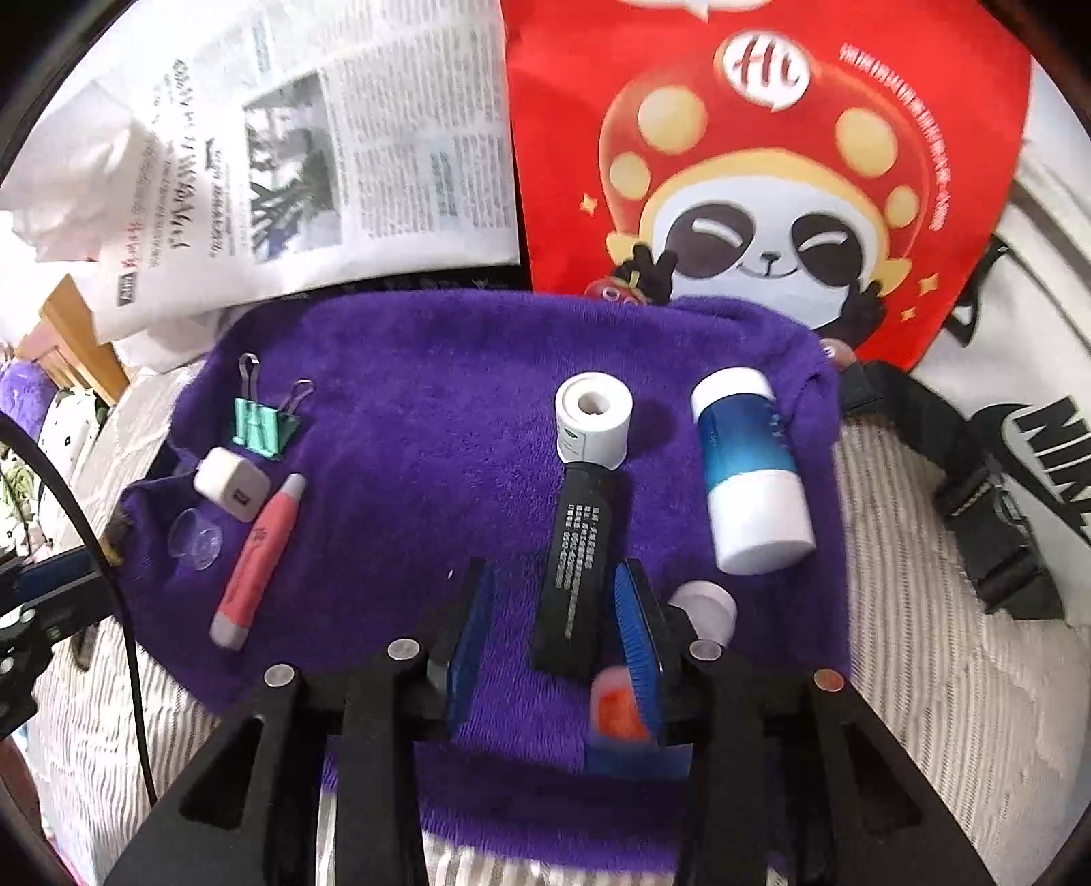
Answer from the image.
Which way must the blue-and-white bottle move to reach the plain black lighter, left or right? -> Left
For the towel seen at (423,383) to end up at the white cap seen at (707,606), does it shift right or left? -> Right
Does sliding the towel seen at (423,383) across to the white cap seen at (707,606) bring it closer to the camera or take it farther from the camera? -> Closer
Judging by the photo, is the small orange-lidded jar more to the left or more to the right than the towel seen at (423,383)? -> Right
